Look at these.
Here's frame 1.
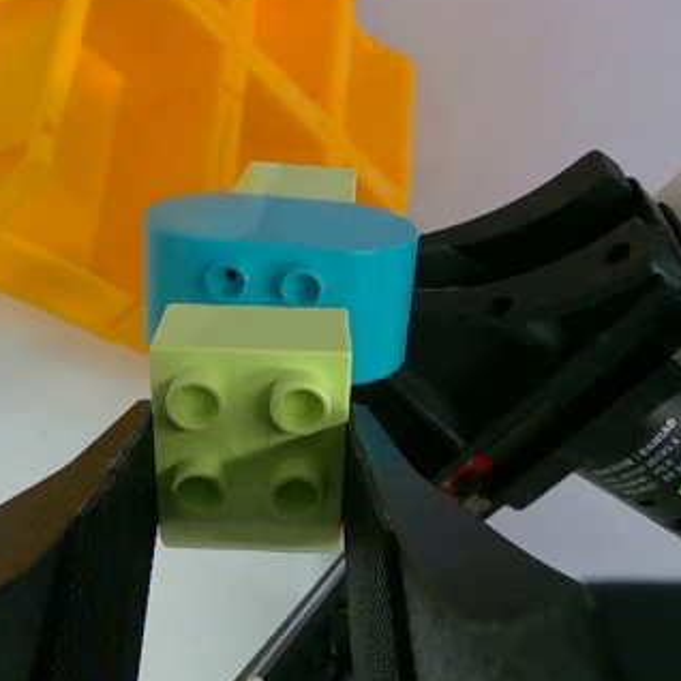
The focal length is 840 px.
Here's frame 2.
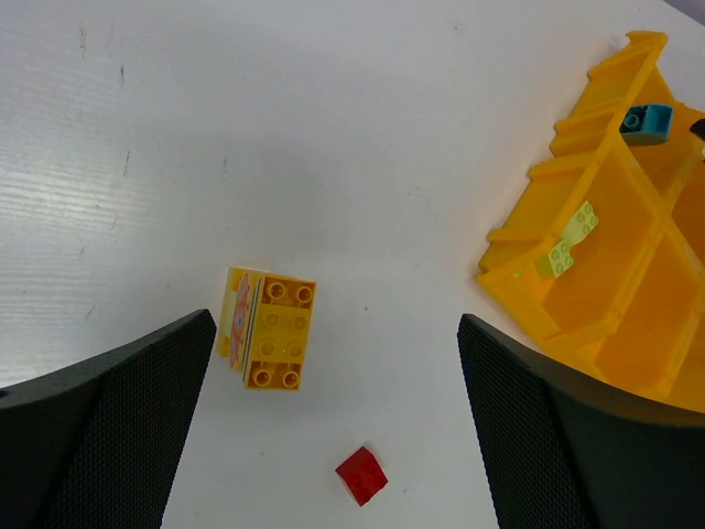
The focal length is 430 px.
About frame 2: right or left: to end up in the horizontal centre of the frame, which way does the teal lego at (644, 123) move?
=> left
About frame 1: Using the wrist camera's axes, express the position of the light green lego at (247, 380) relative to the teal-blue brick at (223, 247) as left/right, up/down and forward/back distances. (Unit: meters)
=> 0.006 to the right / 0.023 down / 0.029 back
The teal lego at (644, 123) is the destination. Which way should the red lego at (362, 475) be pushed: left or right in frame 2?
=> right
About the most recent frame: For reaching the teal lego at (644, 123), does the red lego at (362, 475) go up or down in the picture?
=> up
